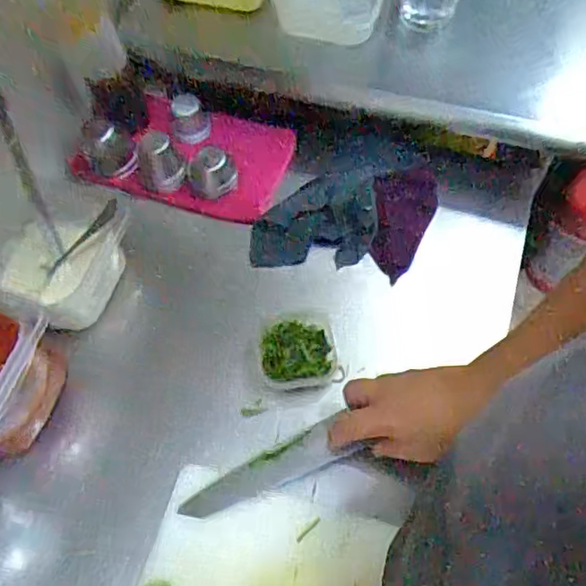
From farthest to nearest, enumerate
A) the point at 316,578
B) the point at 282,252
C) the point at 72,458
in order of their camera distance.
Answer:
the point at 282,252
the point at 72,458
the point at 316,578

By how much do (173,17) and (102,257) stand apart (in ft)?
1.00

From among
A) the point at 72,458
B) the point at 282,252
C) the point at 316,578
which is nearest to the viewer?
the point at 316,578

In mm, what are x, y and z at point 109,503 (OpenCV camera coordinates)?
(-196, 225, 629)

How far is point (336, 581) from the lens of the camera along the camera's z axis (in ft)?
1.81

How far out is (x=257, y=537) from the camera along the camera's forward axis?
57.0 centimetres

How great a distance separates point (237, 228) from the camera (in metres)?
0.73

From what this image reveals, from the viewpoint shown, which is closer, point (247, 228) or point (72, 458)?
point (72, 458)

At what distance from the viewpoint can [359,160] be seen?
0.72 meters

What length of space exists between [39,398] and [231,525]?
0.791 ft

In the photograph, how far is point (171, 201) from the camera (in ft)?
2.39

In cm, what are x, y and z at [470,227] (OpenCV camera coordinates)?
(22.4, -8.3, 73.9)

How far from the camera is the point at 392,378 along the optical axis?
56.0 cm

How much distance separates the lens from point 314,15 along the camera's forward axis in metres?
0.67

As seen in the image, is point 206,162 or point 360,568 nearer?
point 360,568

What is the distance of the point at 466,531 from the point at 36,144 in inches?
22.94

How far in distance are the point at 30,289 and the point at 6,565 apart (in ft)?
0.97

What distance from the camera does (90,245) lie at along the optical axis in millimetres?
689

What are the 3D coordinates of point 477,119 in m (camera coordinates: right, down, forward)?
(0.214, -0.201, 0.682)

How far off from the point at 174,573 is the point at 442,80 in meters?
0.74

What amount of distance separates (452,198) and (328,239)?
6.41 inches

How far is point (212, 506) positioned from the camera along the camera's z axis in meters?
0.58

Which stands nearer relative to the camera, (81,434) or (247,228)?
(81,434)
